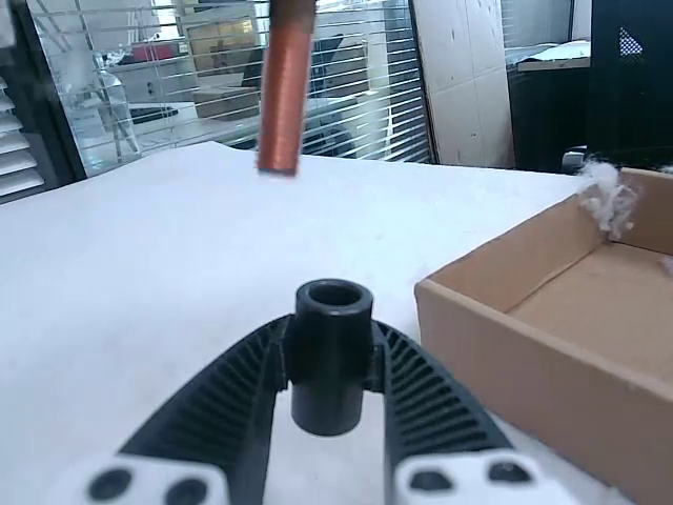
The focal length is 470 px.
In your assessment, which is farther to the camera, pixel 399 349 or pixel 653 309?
pixel 653 309

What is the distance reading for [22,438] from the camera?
0.618ft

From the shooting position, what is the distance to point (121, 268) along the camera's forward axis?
335 millimetres

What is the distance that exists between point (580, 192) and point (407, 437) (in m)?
0.172

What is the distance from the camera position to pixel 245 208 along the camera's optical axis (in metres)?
0.421

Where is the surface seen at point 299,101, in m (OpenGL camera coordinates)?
(-0.009, 0.027, -0.086)

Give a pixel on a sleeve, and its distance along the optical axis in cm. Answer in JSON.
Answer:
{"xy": [329, 365], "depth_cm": 10.9}

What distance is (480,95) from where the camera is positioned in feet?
3.503

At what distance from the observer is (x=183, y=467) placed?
7.3 cm

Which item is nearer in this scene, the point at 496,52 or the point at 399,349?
the point at 399,349

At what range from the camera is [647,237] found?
8.80 inches

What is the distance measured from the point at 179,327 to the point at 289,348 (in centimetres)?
15.9

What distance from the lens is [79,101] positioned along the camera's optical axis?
0.660 metres

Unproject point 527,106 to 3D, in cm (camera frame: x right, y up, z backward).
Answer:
(45.7, 37.1, -121.0)

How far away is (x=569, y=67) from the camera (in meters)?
1.098

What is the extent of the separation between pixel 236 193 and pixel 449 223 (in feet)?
0.773

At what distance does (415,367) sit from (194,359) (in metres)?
0.152

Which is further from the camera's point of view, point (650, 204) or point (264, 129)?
point (650, 204)
